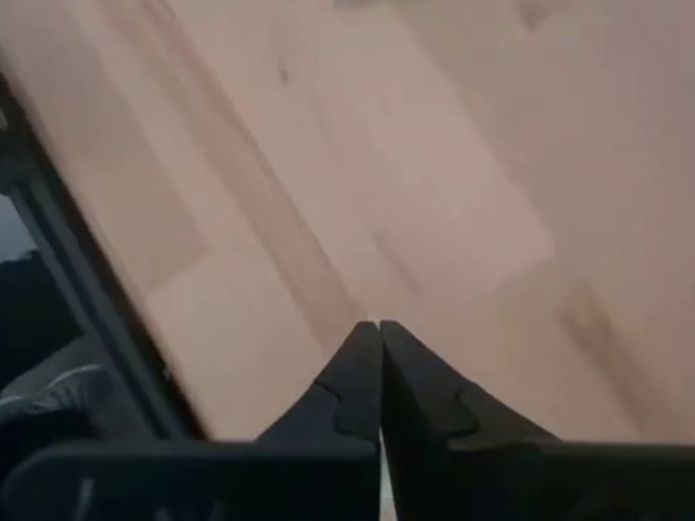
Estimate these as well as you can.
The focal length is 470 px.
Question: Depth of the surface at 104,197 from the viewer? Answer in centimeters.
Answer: 25.4 centimetres

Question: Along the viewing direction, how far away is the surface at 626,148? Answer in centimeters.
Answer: 22.5 centimetres

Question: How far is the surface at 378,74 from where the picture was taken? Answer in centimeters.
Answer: 24.2 centimetres

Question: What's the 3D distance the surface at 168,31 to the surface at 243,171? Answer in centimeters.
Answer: 9.4 centimetres

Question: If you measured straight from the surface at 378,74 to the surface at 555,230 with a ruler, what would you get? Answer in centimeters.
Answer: 11.7 centimetres

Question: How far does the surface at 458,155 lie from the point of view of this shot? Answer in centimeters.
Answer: 23.4 centimetres

